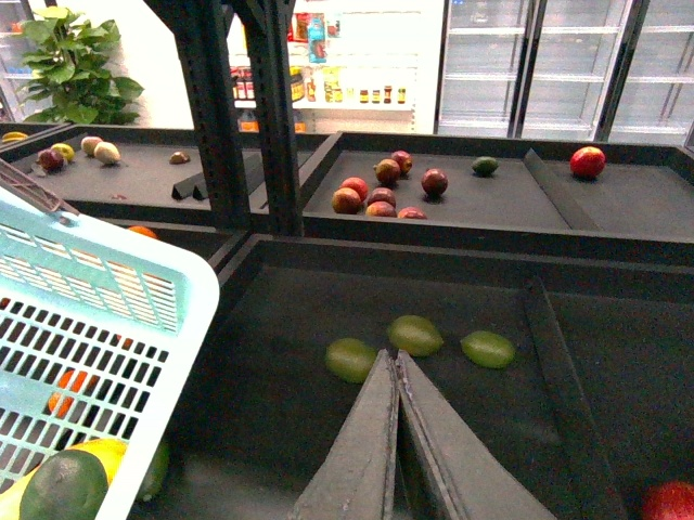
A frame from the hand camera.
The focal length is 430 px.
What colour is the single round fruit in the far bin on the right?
Red
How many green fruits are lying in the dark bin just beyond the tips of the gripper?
There are three green fruits there.
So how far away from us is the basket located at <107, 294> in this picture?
Estimated at 39.4 centimeters.
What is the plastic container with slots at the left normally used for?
Carrying shopping or other items
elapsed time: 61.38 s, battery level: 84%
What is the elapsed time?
61.38 s
